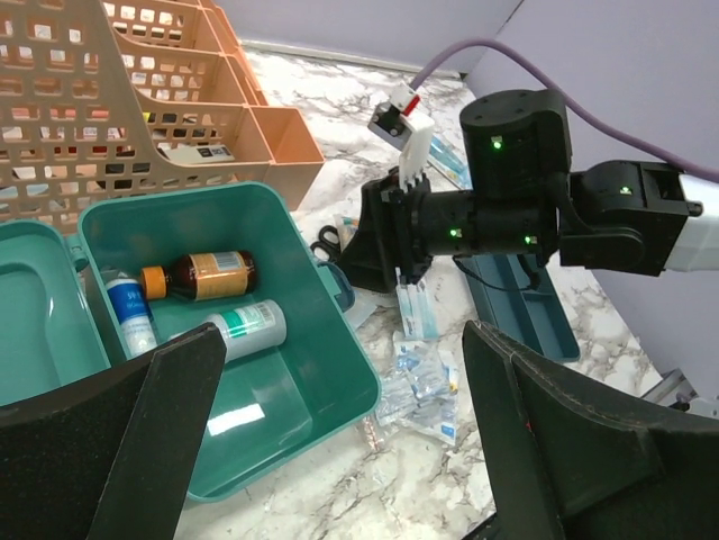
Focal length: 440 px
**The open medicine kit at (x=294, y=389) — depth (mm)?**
430 millimeters.

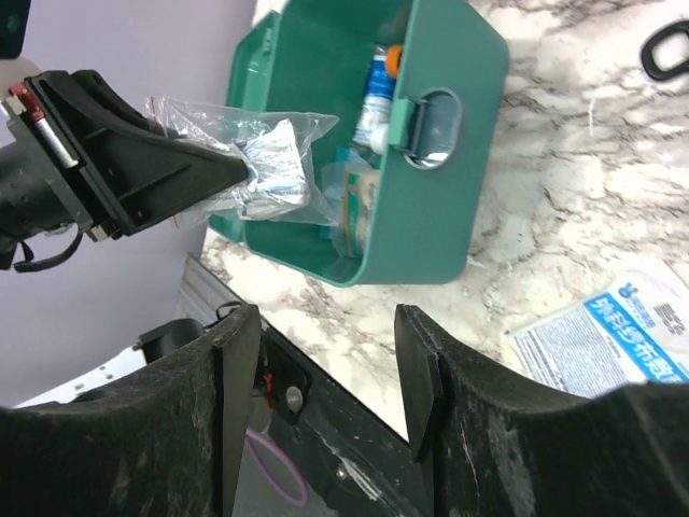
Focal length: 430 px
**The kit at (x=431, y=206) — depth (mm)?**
297 millimeters.

